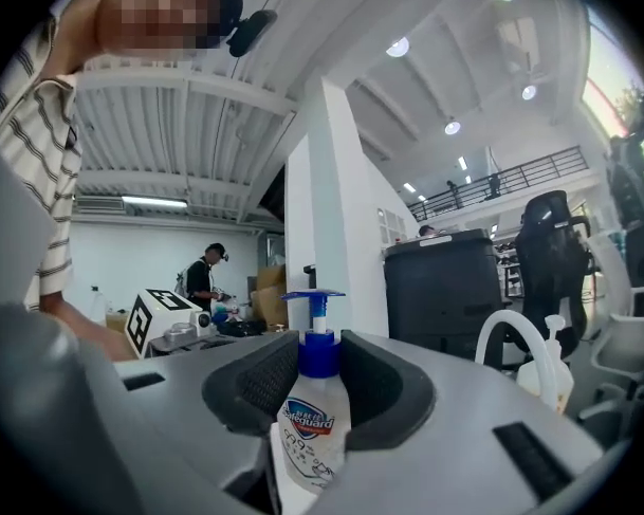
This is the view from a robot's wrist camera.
Q: Distance of the spot at (272, 144) from the lens, in m? Leave out the unit.
A: 1.49
Q: Distance of the spot at (280, 256) from the lens, in m? Leave out the unit.
A: 2.37
Q: Distance of the spot at (218, 147) from the lens, in m? Leave out the unit.
A: 1.60
Q: Distance of the spot at (260, 136) from the lens, in m? Leave out the unit.
A: 1.57
Q: Distance of the spot at (234, 238) from the lens, in m? Leave out the unit.
A: 3.66
Q: Distance of the spot at (402, 118) from the lens, in m? Leave out the unit.
A: 3.54
